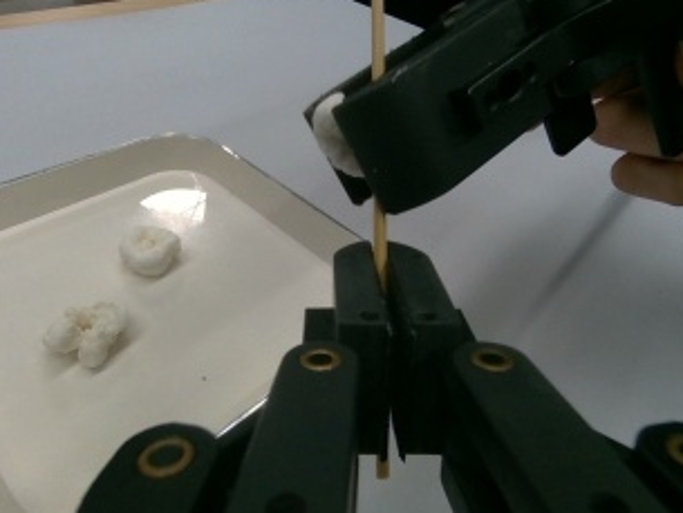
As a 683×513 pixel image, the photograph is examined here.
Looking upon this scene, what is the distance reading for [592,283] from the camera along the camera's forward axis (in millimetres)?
232

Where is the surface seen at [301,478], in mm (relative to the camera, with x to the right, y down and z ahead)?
(-4, 23, 49)

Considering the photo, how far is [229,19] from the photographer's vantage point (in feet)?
1.452

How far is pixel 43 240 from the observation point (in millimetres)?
200

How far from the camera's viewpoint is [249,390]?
0.164 m

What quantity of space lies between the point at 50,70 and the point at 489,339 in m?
0.325

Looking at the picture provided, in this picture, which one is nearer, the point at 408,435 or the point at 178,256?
the point at 408,435

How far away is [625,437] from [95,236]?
8.72 inches

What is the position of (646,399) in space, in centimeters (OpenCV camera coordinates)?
(11.5, 5.4, 18.6)

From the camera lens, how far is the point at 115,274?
193 mm

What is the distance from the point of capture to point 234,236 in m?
0.219

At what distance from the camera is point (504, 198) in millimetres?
278

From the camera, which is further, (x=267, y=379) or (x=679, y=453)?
(x=267, y=379)

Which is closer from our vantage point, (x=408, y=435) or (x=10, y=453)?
(x=408, y=435)

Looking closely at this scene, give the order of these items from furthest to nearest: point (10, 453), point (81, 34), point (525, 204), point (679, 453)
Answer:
point (81, 34) → point (525, 204) → point (10, 453) → point (679, 453)

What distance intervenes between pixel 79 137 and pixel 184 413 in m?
0.187

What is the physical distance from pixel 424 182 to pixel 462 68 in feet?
0.072

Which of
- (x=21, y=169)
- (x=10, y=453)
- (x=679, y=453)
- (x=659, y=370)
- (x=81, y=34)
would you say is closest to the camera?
(x=679, y=453)

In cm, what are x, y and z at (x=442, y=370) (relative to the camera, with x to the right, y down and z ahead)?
(1.5, 1.7, 7.2)

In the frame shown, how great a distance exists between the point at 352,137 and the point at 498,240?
17.9 cm

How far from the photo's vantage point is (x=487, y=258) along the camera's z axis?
9.31 inches

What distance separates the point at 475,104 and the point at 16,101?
0.992ft

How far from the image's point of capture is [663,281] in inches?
9.45
